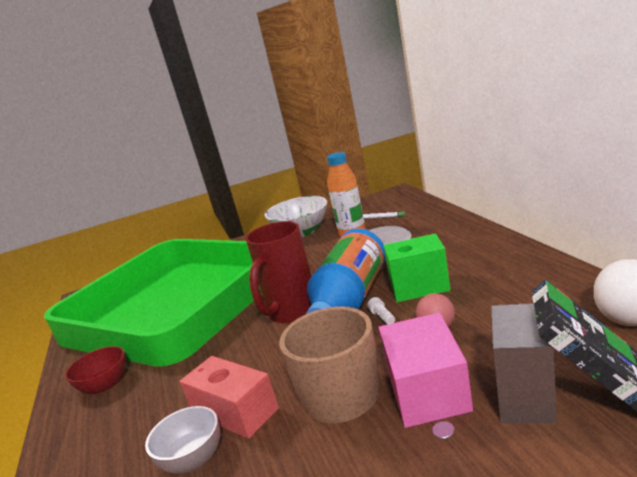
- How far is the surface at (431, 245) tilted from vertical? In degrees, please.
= 88
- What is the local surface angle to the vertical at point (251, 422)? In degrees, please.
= 0
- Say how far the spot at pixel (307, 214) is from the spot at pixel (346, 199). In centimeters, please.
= 7.8
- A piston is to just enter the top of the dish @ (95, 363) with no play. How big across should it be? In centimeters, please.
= 6.2
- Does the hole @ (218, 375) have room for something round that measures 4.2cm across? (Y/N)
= N
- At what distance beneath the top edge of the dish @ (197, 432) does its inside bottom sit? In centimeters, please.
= 2.3
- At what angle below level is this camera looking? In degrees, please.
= 22
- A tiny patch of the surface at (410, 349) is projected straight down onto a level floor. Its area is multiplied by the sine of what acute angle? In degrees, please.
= 90
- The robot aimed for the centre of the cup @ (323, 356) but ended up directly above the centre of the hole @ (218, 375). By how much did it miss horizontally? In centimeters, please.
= 11.4
